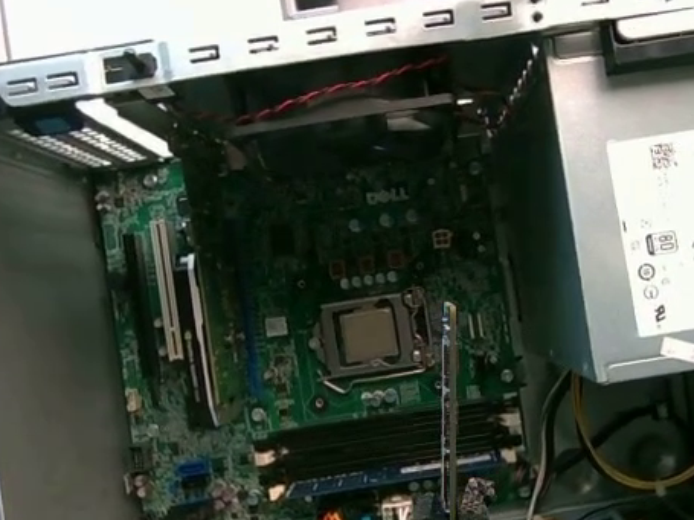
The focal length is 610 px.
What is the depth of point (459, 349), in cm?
37.8
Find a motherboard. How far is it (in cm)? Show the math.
Position in the image: (279, 292)
Opposite edges: (120, 349), (508, 307)
Size in the image = √((508 - 120)² + (349 - 307)²) = 390 px
True size ≈ 24.3 cm
Distance from the camera = focal length × true size / size in the image = 610 × 24.3 / 390 = 38.0 cm
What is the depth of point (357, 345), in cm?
37.1
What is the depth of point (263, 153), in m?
0.281
